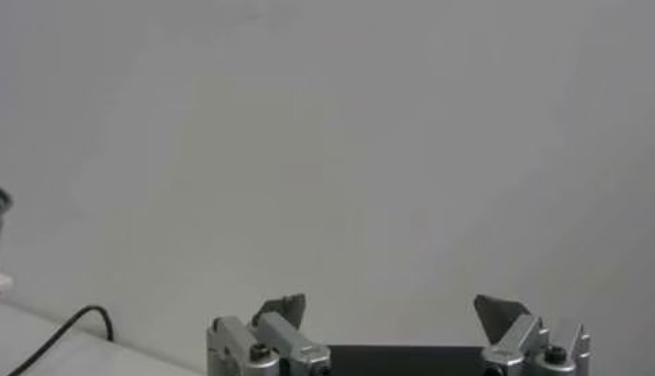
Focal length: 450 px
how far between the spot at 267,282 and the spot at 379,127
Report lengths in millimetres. 240 millimetres
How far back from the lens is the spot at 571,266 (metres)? 0.467 metres
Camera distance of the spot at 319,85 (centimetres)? 55.1 centimetres
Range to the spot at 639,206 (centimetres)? 44.5 centimetres
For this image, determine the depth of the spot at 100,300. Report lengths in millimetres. 647 millimetres
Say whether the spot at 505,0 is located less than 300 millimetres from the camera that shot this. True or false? False
